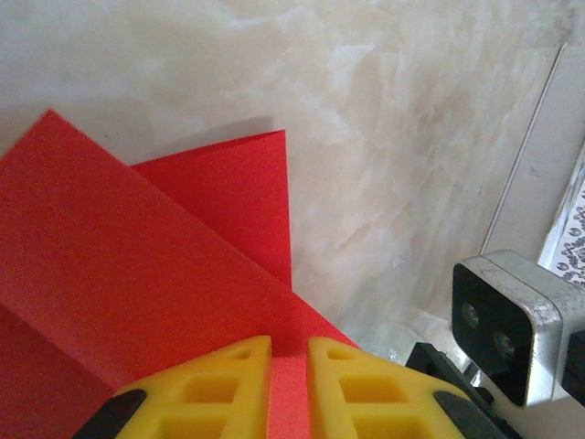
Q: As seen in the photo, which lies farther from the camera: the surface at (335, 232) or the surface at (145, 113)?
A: surface at (335, 232)
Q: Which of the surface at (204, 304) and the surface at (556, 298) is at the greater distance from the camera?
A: surface at (556, 298)
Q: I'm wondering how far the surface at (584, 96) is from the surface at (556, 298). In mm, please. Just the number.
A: 275
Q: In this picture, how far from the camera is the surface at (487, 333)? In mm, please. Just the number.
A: 136
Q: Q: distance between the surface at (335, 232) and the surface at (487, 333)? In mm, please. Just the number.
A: 71
